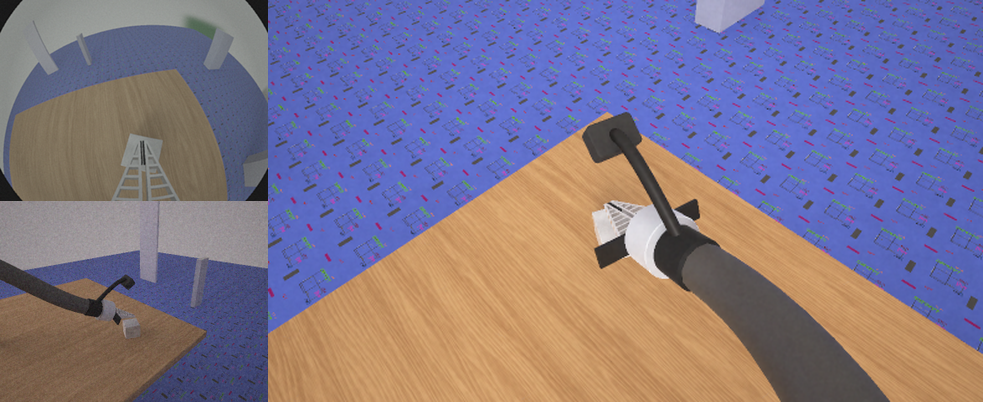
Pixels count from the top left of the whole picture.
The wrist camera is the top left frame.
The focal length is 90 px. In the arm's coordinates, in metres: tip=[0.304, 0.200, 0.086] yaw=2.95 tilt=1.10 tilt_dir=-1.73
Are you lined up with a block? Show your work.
Block: pixel (130, 146)
Going straight down, the gripper lands at: (141, 143)
Offset right in the image ≈ -0.017 m
Offset up in the image ≈ -0.004 m
Image right, in the arm's axes = (cos(yaw), sin(yaw)) = (cos(2.95), sin(2.95)) = (-0.982, 0.190)
Image up, in the arm's axes = (-sin(yaw), cos(yaw)) = (-0.190, -0.982)
Move = offset right × image right + offset up × image up = -0.017 × (-0.982, 0.190) + (-0.004) × (-0.190, -0.982) = (0.017, 0.001) m
Goal = tip + move = (0.304, 0.200) + (0.017, 0.001) = (0.321, 0.201) m
Distance to move = √(0.017² + 0.001²) = 0.017 m
Lined up (within 0.02 m)? 0.017 < 0.02, so yes
